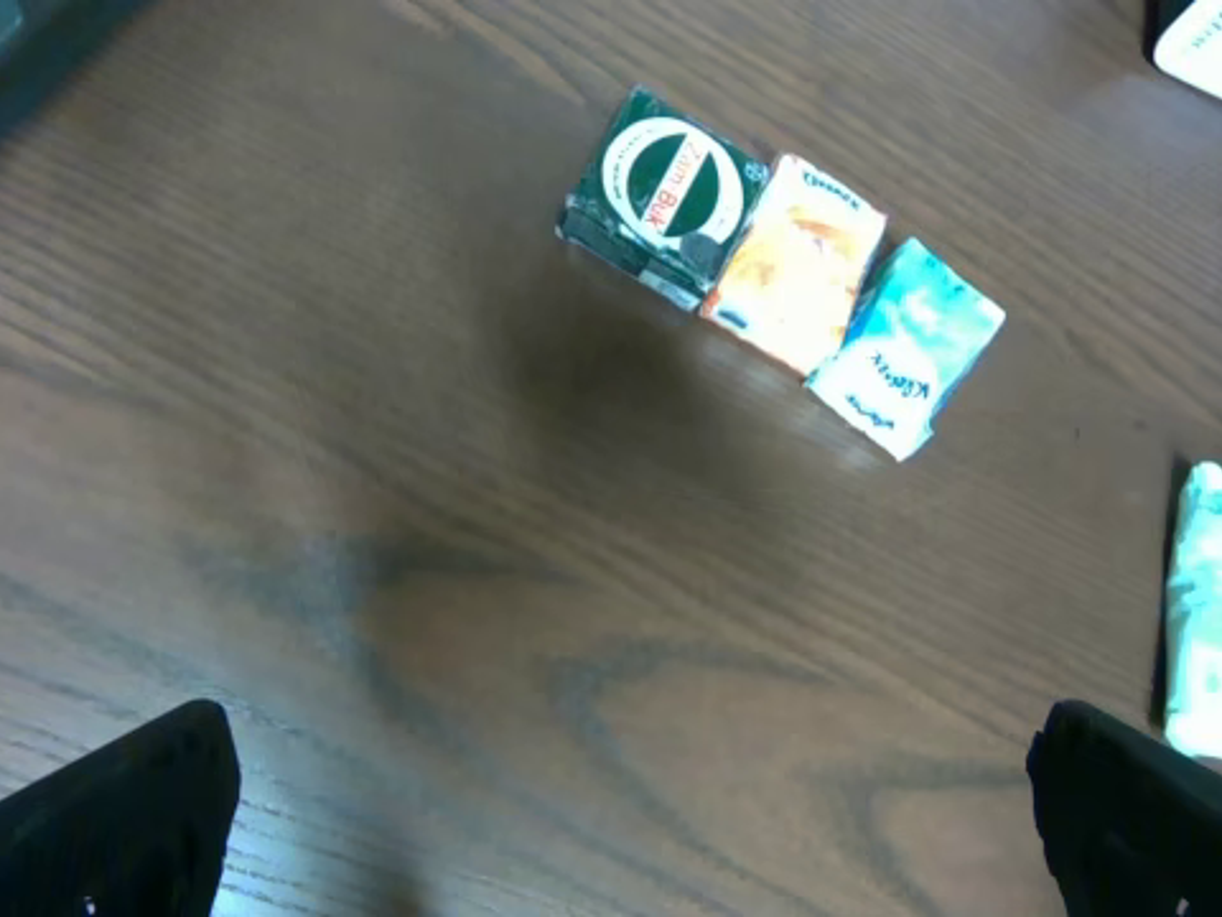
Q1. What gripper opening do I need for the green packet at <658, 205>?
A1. around 6 centimetres

